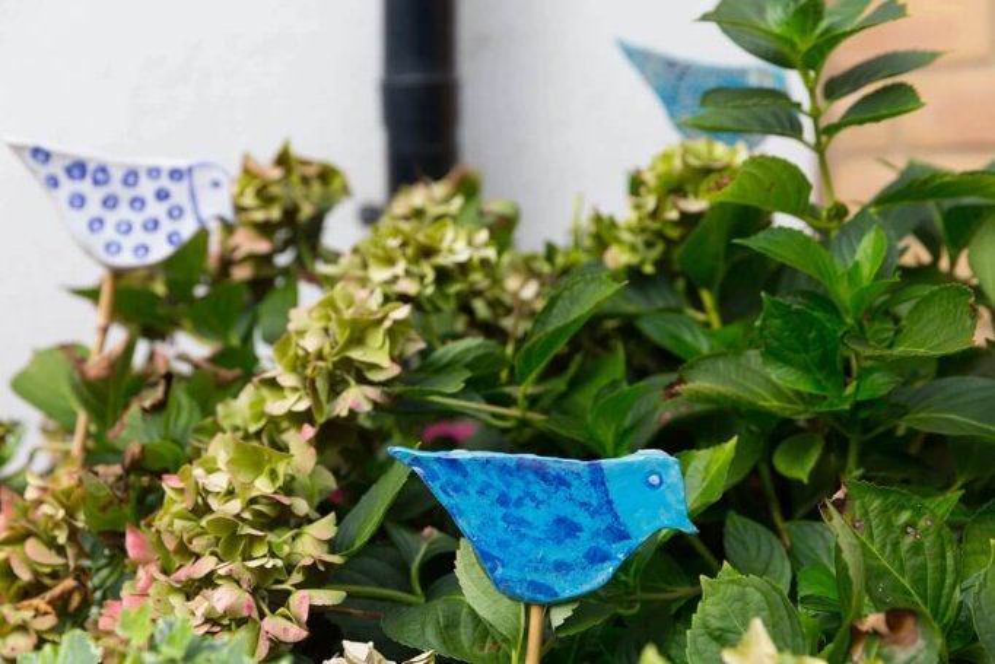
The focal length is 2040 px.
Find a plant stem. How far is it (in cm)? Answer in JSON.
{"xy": [820, 140], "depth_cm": 130.0}
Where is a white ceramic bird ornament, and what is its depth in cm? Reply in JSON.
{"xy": [130, 203], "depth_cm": 142.6}
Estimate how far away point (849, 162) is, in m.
2.025
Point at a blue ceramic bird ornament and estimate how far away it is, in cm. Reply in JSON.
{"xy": [553, 514], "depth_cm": 105.5}
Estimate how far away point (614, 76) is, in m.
2.109
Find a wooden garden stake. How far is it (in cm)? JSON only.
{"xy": [94, 355], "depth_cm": 141.1}
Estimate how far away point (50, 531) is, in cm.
128.6
